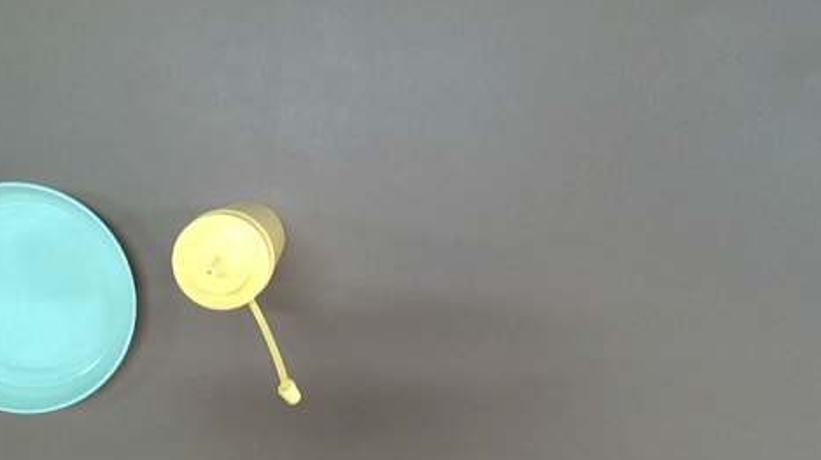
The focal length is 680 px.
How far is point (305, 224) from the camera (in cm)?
58.6
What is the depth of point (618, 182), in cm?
58.2
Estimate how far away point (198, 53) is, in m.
0.567
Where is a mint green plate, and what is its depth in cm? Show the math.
Position in the image: (18, 278)
Endpoints: (19, 184), (19, 411)
Apparent size = 411 - 184 = 227 px
Real size: about 19.5 cm
Distance = focal length * real size / apparent size = 680 * 19.5 / 227 = 58.4 cm
